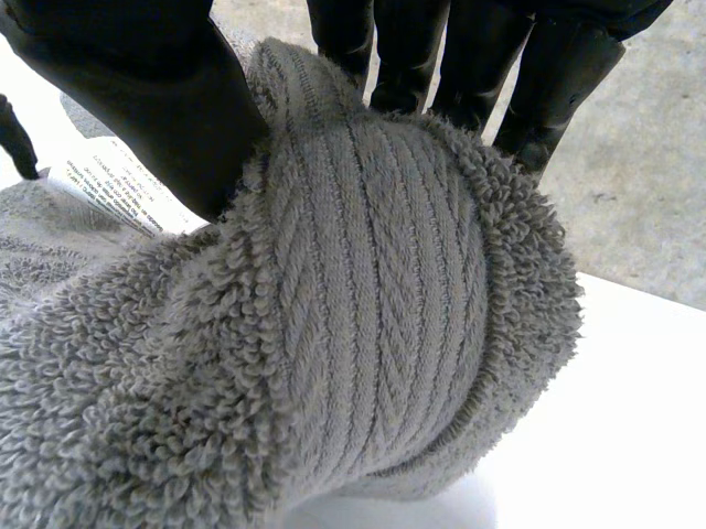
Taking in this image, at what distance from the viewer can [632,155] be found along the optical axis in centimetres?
55.7

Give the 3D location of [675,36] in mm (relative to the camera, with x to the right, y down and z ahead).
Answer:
(385, -265, 509)

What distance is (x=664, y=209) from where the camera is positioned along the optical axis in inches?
22.05

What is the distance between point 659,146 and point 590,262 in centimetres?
17.0

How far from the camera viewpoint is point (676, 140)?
1.756ft

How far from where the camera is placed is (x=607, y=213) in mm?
586

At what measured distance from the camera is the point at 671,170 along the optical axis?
54.6 cm

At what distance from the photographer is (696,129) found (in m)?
0.525

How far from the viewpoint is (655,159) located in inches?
21.62

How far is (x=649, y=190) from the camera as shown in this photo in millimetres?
561

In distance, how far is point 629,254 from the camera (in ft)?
1.935

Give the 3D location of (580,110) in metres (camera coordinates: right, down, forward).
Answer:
(0.304, -0.197, 0.565)

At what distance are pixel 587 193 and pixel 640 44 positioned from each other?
0.186 meters

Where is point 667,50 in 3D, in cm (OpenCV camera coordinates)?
(38.1, -25.2, 51.4)
